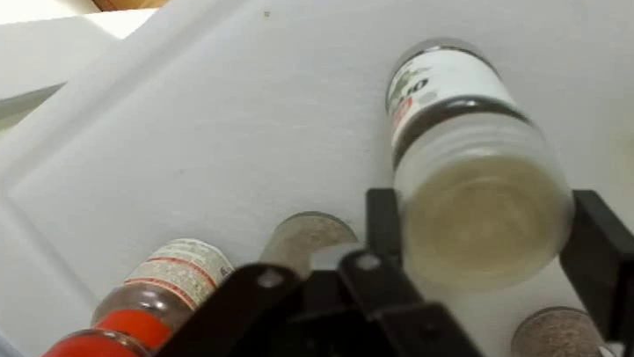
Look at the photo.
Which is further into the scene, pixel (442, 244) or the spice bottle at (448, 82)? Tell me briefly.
The spice bottle at (448, 82) is further away.
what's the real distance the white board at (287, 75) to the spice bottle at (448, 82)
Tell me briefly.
Around 3.7 in.
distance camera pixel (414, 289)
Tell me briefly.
It's roughly 4.5 in from the lens.
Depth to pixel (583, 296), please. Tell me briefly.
I'd say 5.9 in.
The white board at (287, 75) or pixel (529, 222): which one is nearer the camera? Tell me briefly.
Pixel (529, 222).
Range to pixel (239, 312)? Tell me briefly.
Close to 4.3 in.
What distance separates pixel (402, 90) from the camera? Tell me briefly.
The camera is 9.2 in from pixel (402, 90).
